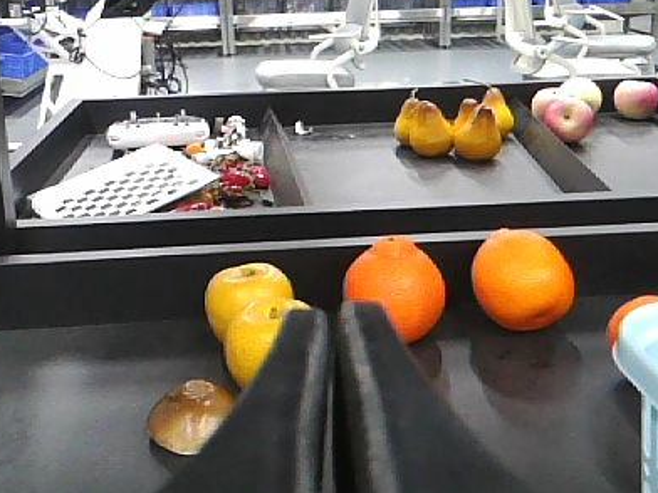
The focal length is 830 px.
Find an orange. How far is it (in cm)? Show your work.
Pixel: (521, 274)
Edge pixels: (472, 279), (573, 279)
Size in pixels = 573 - 472 = 101 px
Physical size ≈ 8.9 cm
Distance from the camera = focal length × physical size / size in pixels = 830 × 8.9 / 101 = 73.1 cm
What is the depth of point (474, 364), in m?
0.72
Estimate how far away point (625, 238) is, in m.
0.84
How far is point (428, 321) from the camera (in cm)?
73.8
